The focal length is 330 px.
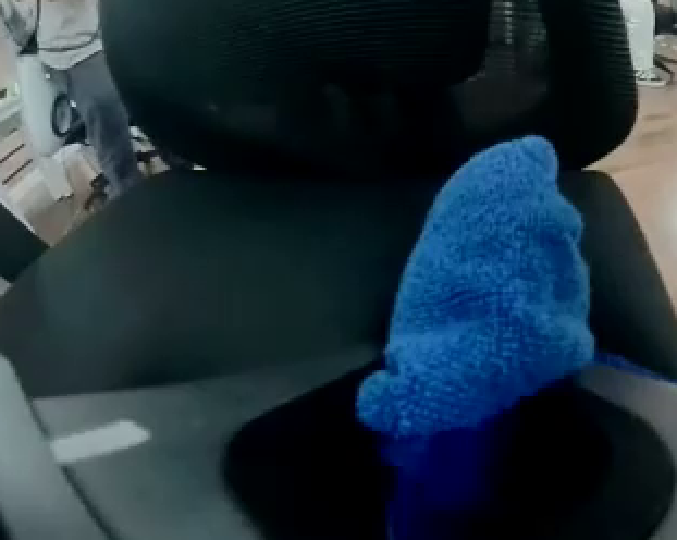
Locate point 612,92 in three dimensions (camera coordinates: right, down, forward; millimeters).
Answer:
(169, -108, 138)

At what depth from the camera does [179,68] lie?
257 millimetres

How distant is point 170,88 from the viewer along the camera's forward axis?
0.28 meters

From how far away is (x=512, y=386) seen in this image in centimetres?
7.1

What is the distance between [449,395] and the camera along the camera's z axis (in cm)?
7.3

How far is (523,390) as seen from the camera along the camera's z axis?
0.07 m

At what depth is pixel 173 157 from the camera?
37.4 cm

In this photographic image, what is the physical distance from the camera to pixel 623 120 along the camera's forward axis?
0.15 meters

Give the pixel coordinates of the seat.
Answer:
(255,262)

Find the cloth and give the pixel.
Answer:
[484, 284]

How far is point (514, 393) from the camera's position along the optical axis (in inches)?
2.80
